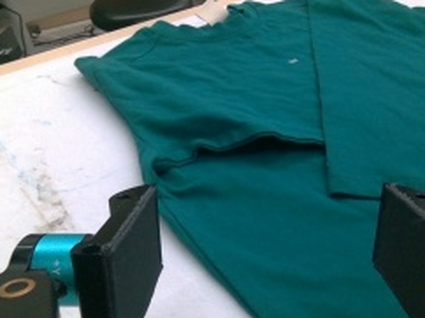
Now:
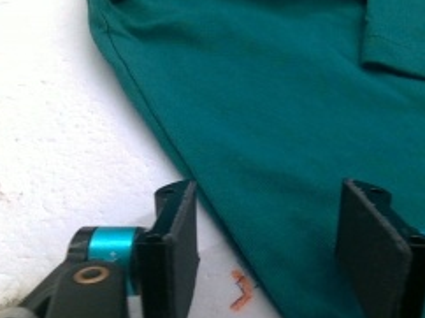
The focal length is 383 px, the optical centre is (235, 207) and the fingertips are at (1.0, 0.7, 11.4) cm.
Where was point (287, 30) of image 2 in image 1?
[276, 179]
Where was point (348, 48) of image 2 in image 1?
[319, 185]
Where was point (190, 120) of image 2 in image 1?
[222, 247]
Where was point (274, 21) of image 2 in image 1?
[267, 174]
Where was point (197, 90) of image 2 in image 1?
[223, 227]
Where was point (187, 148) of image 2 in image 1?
[222, 265]
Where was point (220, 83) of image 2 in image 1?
[237, 220]
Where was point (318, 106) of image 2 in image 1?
[305, 226]
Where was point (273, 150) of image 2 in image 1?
[280, 259]
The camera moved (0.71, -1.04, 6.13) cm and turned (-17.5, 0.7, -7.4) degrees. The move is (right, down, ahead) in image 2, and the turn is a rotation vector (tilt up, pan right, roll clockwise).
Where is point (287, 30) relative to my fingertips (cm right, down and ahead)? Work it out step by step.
In image 1: (276, 179)
Lens distortion: small
With the camera's turn undone = (276, 179) rotated by (17.5, -0.7, 7.4) degrees = (285, 61)
Disparity in y = 61 − 30 = 31 px
Pixels from centre = 61 − 207 = -146 px
Depth = (focal length × move down − pixels from centre × move ahead) ÷ disparity = (383 × (-1.04) − (-146) × 6.13) ÷ 31 = (-398.32 − (-894.98)) ÷ 31 = 496.66 ÷ 31 = 16.0 cm
Right of the camera = (x − centre x) × depth ÷ focal length = (287 − 235) × 16.0 ÷ 383 = 2.2 cm
Down from the camera = (y − centre y) × depth ÷ focal length = (30 − 207) × 16.0 ÷ 383 = -7.4 cm
From the fingertips = (right, down, depth) − fingertips = (2.2, -7.4, 16.0) − (1.0, 0.7, 11.4) = (1.2, -8.1, 4.6) cm
Would closing now pinch that exact spot? no
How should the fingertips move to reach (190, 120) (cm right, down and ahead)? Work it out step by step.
In image 1: (222, 247)
Lens distortion: small
With the camera's turn undone = (222, 247) rotated by (17.5, -0.7, 7.4) degrees = (220, 127)
Disparity in x = 220 − 190 = 30 px
Pixels from centre = 220 − 235 = -15 px
Depth = (focal length × move right − pixels from centre × move ahead) ÷ disparity = (383 × 0.71 − (-15) × 6.13) ÷ 30 = (271.93 − (-91.95)) ÷ 30 = 363.88 ÷ 30 = 12.1 cm
Right of the camera = (x − centre x) × depth ÷ focal length = (190 − 235) × 12.1 ÷ 383 = -1.4 cm
Down from the camera = (y − centre y) × depth ÷ focal length = (120 − 207) × 12.1 ÷ 383 = -2.7 cm
From the fingertips = (right, down, depth) − fingertips = (-1.4, -2.7, 12.1) − (1.0, 0.7, 11.4) = (-2.4, -3.4, 0.7) cm
Would closing now pinch that exact spot? no
